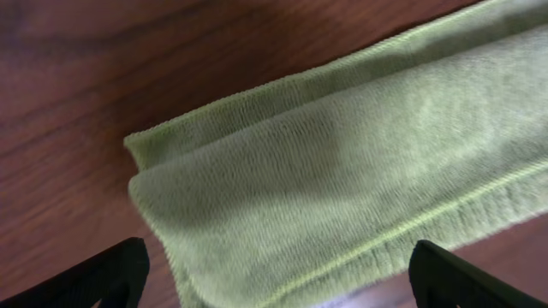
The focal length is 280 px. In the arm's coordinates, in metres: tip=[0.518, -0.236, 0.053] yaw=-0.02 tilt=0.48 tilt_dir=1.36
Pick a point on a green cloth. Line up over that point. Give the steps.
Green cloth: pixel (378, 153)
Where the gripper would land: (266, 224)
Offset right in the picture ≈ 0.057 m
Offset up in the picture ≈ 0.035 m
Picture right, in the arm's axes = (cos(yaw), sin(yaw)) = (cos(-0.02), sin(-0.02)) = (1.000, -0.020)
Picture up, in the arm's axes = (-sin(yaw), cos(yaw)) = (0.020, 1.000)
Move = offset right × picture right + offset up × picture up = 0.057 × (1.000, -0.020) + 0.035 × (0.020, 1.000) = (0.058, 0.034) m
Goal = tip + move = (0.518, -0.236) + (0.058, 0.034) = (0.576, -0.202) m
Distance to move = √(0.058² + 0.034²) = 0.067 m
Already lined up (within 0.02 m)? 0.067 ≥ 0.02, so no
